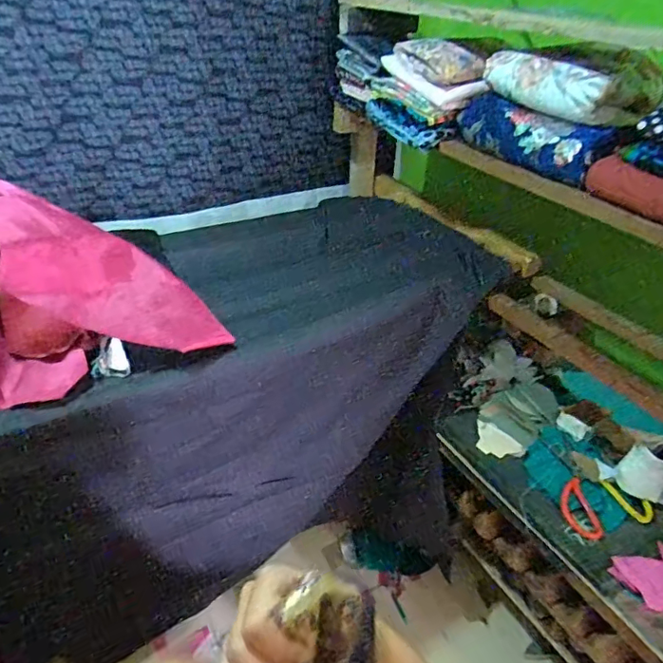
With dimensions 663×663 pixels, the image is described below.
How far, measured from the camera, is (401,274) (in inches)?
45.26

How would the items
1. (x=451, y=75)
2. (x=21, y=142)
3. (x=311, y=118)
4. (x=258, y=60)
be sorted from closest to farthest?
(x=451, y=75)
(x=21, y=142)
(x=258, y=60)
(x=311, y=118)

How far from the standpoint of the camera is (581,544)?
82.8 cm

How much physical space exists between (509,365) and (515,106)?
1.761ft

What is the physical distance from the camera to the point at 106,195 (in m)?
1.19

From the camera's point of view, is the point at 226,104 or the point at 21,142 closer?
the point at 21,142

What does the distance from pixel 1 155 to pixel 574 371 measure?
48.63 inches

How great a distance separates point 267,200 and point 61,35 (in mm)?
551

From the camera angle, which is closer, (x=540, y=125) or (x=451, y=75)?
(x=540, y=125)

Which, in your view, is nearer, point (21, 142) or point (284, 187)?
point (21, 142)

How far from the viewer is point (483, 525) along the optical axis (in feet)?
3.61

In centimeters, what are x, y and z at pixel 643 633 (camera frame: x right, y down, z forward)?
(43.7, 42.2, 74.3)

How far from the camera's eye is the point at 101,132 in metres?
1.12

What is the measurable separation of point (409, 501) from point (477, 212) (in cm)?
71.4

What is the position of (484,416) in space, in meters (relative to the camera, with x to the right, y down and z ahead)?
(0.307, 0.170, 1.062)

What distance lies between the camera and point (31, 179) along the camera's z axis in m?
1.09

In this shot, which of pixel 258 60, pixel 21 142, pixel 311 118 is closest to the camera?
pixel 21 142

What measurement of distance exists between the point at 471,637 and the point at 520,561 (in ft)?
1.27

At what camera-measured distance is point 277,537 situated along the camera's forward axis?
108.8cm

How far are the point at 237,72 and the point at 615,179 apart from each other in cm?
83.4

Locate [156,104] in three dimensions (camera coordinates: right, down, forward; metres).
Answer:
(-0.374, -0.484, 1.133)

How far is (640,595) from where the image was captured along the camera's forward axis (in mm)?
767

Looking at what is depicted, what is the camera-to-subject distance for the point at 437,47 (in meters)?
0.99
